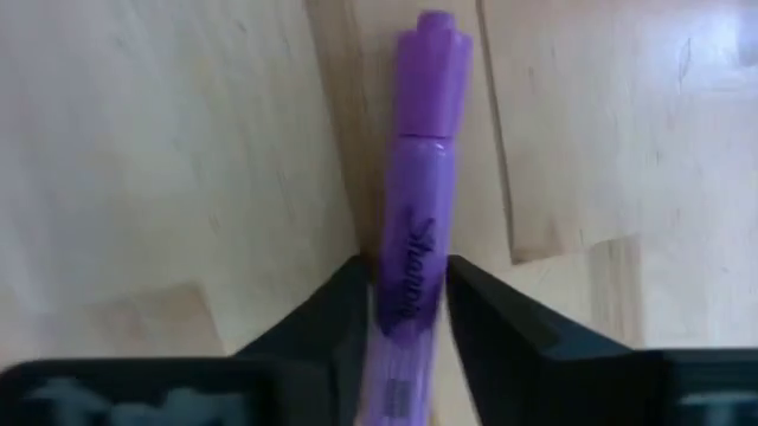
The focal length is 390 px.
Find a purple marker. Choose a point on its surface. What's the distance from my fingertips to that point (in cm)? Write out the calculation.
Where the fingertips would meet: pixel (414, 275), depth ≈ 10.9 cm
Purple marker: pixel (432, 46), depth ≈ 8.7 cm
Ahead = object depth - fingertip depth = 8.7 - 10.9 = -2.2 cm
Right of the fingertips ≈ 0.2 cm
Down from the fingertips ≈ -5.6 cm
Straight-line distance = √(ahead² + right² + down²) = √((-2.2)² + 0.2² + (-5.6)²) = 6.0 cm
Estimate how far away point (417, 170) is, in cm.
9.1
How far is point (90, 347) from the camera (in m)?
0.107
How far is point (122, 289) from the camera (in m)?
0.105
